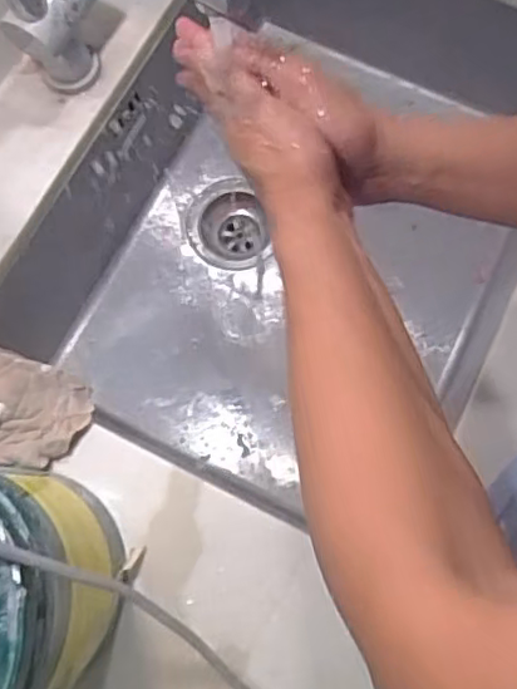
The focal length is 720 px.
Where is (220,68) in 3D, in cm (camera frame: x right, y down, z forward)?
(-2.3, -17.0, 42.8)

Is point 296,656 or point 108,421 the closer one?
point 296,656

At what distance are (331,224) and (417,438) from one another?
140mm

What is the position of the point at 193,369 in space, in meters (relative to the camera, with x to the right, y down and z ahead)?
(-0.072, 0.026, 0.832)

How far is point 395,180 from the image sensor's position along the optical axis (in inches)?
17.42

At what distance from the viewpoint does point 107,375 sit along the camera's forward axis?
82.9cm

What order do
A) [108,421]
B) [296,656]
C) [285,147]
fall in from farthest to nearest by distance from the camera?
[108,421]
[296,656]
[285,147]

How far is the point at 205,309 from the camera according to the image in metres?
0.849

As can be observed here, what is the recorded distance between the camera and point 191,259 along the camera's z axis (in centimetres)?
86.4

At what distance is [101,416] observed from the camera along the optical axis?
2.687 feet

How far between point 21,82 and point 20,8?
0.114m

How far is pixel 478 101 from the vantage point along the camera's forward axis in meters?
0.839

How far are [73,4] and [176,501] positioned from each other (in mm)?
413

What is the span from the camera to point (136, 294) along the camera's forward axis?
85.5 cm

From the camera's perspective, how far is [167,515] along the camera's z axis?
22.77 inches

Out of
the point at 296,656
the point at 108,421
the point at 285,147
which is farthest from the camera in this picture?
the point at 108,421

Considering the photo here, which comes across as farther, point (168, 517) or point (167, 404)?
point (167, 404)

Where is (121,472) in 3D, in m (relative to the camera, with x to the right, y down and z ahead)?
(-0.106, 0.098, 0.590)

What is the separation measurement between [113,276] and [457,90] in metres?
0.473

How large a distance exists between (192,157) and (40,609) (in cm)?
62.2

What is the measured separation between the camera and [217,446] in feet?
2.629

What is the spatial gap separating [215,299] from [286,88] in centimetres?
44.8

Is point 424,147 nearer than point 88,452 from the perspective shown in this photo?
Yes
